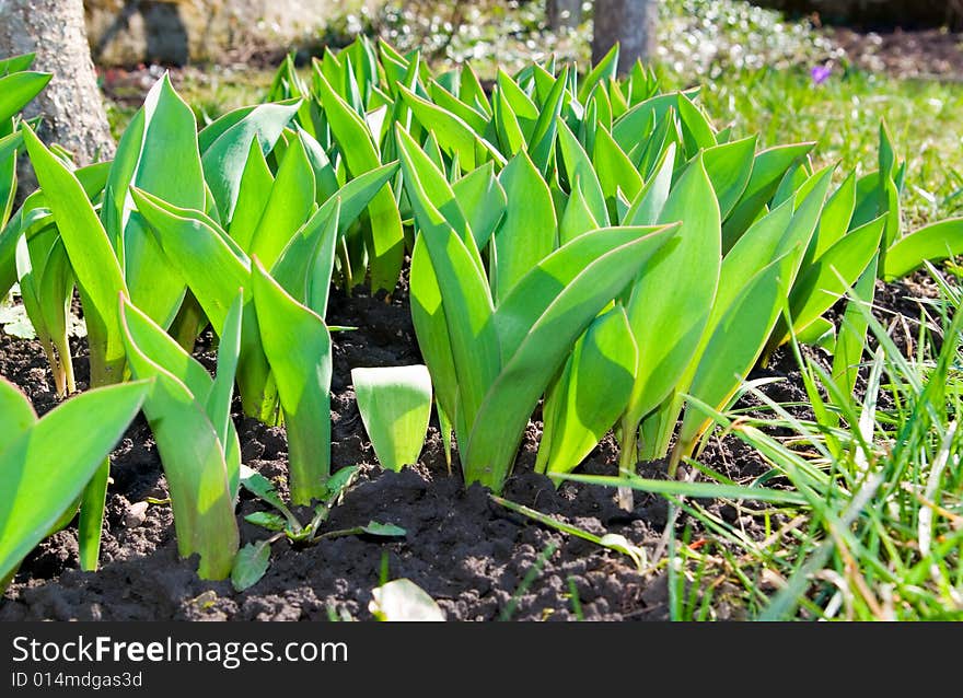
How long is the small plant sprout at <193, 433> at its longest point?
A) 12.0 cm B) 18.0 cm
A)
